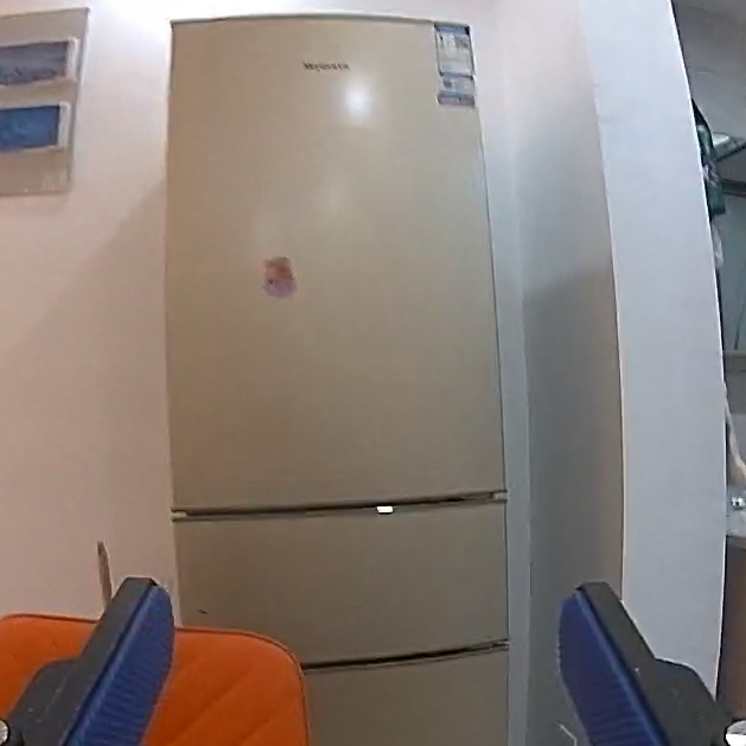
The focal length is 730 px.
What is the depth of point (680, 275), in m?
1.279
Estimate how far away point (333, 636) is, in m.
1.075
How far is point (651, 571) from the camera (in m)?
1.244
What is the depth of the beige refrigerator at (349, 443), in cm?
112.2
